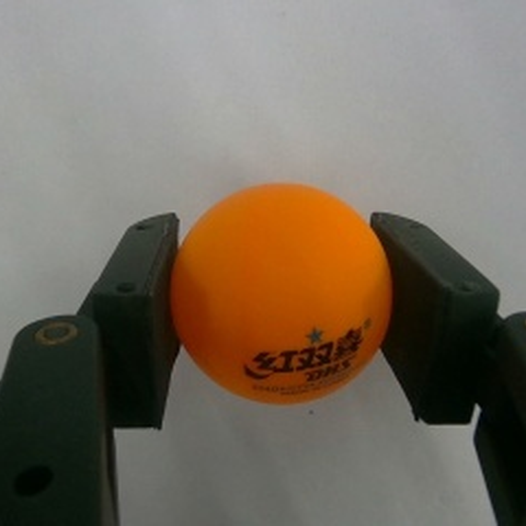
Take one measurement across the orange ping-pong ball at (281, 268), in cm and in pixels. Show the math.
Real size ≈ 4.0 cm
Edge pixels: (281, 185), (281, 402)
Size in pixels = 402 - 185 = 217 px
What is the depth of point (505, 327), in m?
0.072
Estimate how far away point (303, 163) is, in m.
0.121
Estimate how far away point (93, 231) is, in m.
0.126
